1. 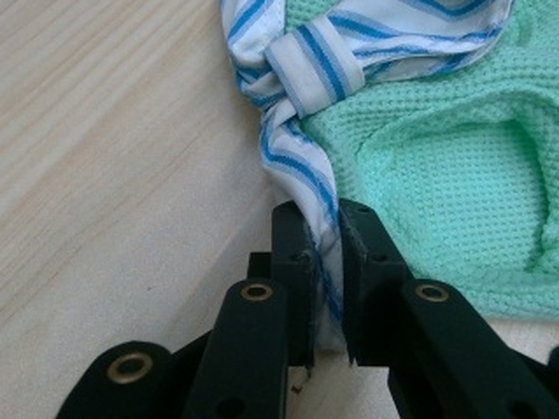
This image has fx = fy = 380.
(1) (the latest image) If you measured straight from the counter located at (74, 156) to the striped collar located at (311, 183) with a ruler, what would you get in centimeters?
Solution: 8.0 cm
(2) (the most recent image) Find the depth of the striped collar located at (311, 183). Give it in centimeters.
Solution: 9.4 cm
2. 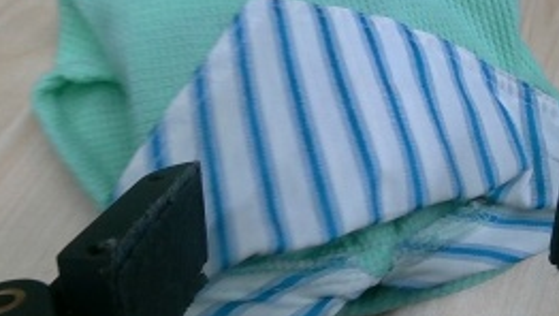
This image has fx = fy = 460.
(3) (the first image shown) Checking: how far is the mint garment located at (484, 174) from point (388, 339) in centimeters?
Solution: 6.3 cm
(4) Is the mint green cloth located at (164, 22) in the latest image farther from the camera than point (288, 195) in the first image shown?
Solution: yes
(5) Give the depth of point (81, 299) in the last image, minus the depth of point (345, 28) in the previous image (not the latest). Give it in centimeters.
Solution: -5.6 cm
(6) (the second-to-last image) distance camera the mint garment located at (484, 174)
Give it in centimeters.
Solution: 10.9 cm
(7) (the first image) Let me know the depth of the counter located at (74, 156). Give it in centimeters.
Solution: 12.3 cm
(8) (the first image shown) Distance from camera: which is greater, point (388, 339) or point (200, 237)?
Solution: point (200, 237)
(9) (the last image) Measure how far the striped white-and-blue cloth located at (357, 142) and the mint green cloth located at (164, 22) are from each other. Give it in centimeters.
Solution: 7.7 cm
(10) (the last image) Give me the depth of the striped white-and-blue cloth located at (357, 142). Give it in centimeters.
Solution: 13.0 cm
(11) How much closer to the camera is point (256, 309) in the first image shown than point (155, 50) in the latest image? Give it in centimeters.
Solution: 8.8 cm
